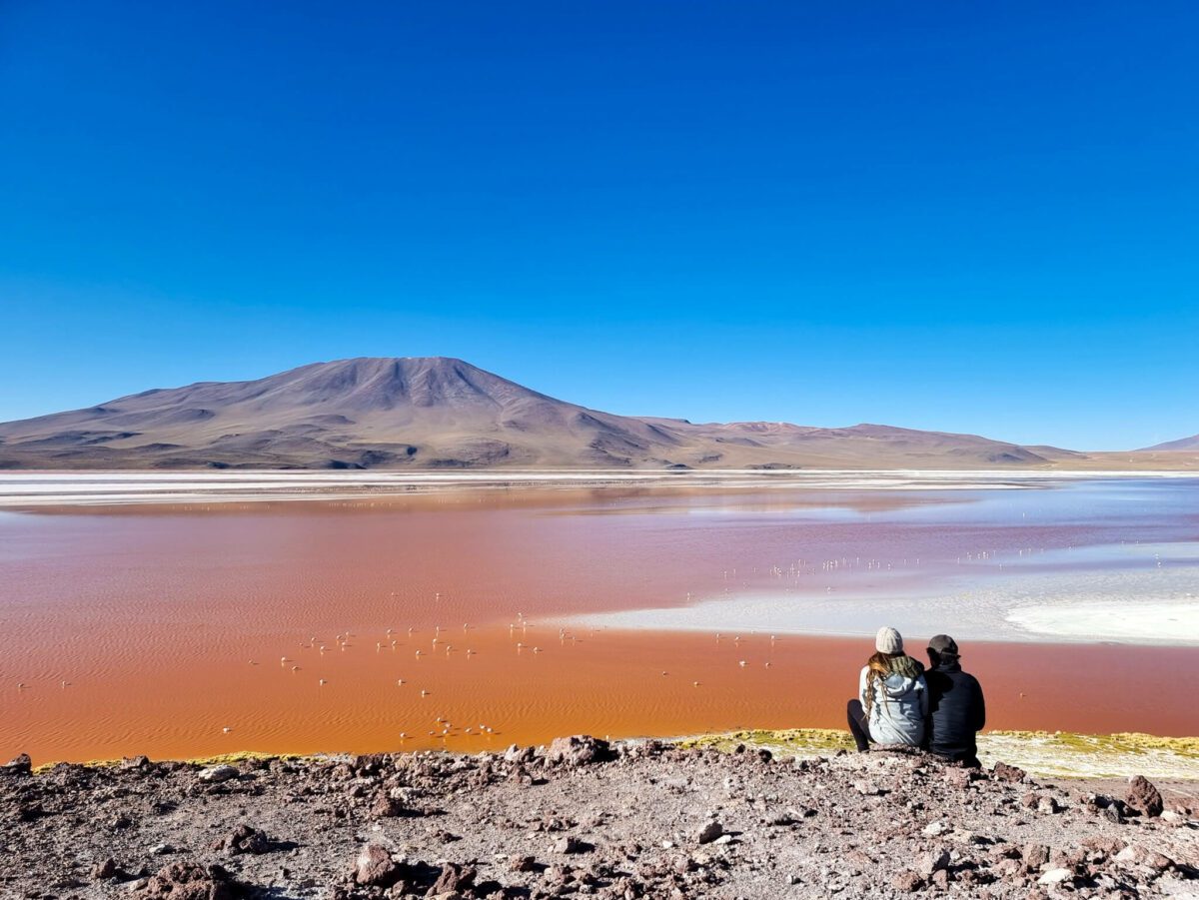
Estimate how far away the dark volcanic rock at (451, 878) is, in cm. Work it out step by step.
Edges: (428, 891), (473, 886)
True span ≈ 25.8 cm
Span in pixels = √((473 − 428)² + (891 − 886)²) = 45 px
Focal length ≈ 790 px
Distance from the camera = focal length × true span / span in pixels = 790 × 25.8 / 45 = 452.9 cm
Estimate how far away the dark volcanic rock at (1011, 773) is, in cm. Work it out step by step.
Edges: (992, 768), (1025, 778)
True span ≈ 28.0 cm
Span in pixels = √((1025 − 992)² + (778 − 768)²) = 34 px
Distance from the camera = focal length × true span / span in pixels = 790 × 28.0 / 34 = 650.6 cm
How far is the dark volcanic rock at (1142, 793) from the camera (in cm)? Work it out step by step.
Edges: (1144, 776), (1144, 815)
True span ≈ 28.7 cm
Span in pixels = 815 − 776 = 39 px
Distance from the camera = focal length × true span / span in pixels = 790 × 28.7 / 39 = 581.4 cm
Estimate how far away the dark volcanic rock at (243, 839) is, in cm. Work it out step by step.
Edges: (216, 845), (270, 844)
True span ≈ 36.1 cm
Span in pixels = √((270 − 216)² + (845 − 844)²) = 54 px
Distance from the camera = focal length × true span / span in pixels = 790 × 36.1 / 54 = 528.1 cm
